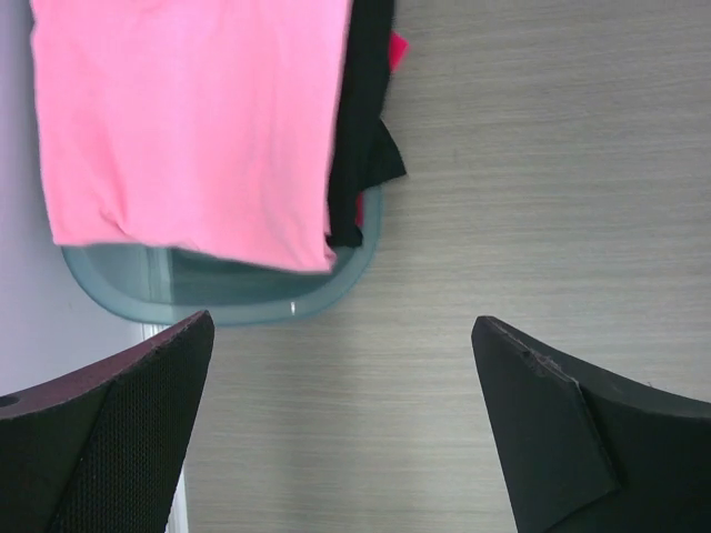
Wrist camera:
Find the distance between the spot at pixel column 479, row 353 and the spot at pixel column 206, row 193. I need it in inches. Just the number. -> 10
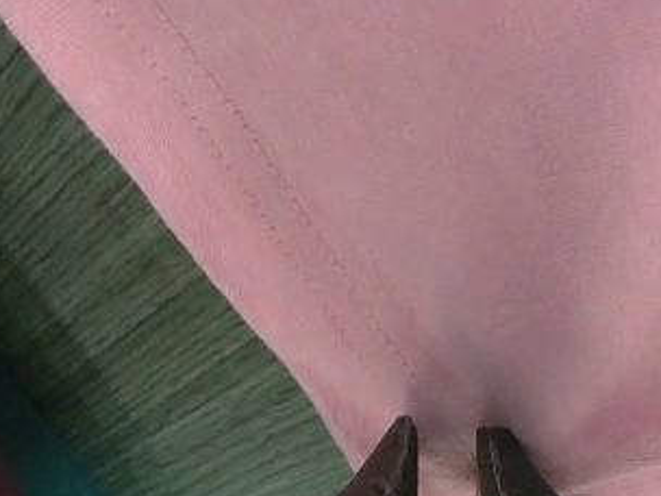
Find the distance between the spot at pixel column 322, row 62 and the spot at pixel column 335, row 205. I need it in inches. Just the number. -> 1
